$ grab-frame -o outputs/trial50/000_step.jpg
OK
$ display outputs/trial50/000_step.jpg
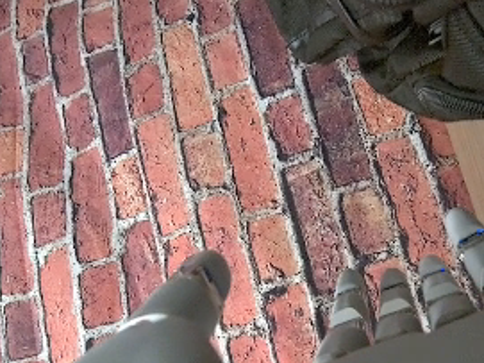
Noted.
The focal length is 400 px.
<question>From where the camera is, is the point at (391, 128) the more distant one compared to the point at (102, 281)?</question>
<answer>no</answer>
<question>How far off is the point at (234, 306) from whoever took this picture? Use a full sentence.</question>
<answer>Along the camera's viewing axis, the point at (234, 306) is 55.3 centimetres out.</answer>
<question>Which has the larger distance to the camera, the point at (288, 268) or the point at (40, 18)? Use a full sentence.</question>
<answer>Out of the point at (288, 268) and the point at (40, 18), the one further from the camera is the point at (40, 18).</answer>
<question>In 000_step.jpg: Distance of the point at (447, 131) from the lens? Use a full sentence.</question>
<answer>From where the picture was taken, the point at (447, 131) is about 52.1 centimetres away.</answer>
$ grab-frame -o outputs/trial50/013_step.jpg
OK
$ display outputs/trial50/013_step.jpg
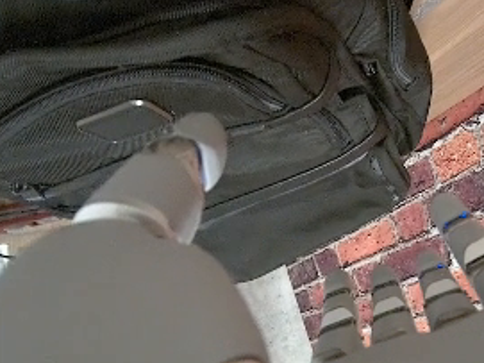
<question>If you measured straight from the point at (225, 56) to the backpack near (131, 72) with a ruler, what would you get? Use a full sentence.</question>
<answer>Measured point to point, the point at (225, 56) and the backpack near (131, 72) are 5.4 centimetres apart.</answer>
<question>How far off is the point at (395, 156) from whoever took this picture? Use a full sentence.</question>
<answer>Along the camera's viewing axis, the point at (395, 156) is 42.5 centimetres out.</answer>
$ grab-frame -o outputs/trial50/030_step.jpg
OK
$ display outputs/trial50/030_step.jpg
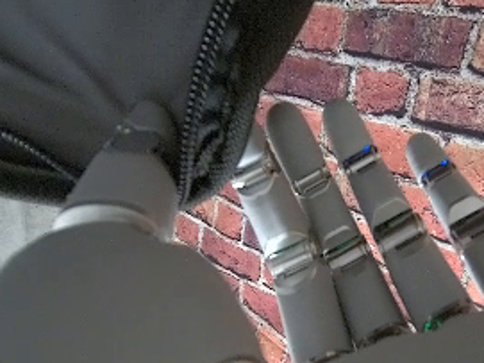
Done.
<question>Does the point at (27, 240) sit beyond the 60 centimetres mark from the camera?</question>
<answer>yes</answer>
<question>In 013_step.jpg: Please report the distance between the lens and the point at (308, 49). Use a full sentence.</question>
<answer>From where the picture was taken, the point at (308, 49) is about 24.0 centimetres away.</answer>
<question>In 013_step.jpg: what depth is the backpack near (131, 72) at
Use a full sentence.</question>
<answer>Looking through the camera, the backpack near (131, 72) is about 24.6 centimetres away.</answer>
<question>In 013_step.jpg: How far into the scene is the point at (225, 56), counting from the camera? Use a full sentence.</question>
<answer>The camera is separated from the point at (225, 56) by 22.9 centimetres.</answer>
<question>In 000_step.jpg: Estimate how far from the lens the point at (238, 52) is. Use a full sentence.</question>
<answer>From the lens, the point at (238, 52) is about 68.6 centimetres away.</answer>
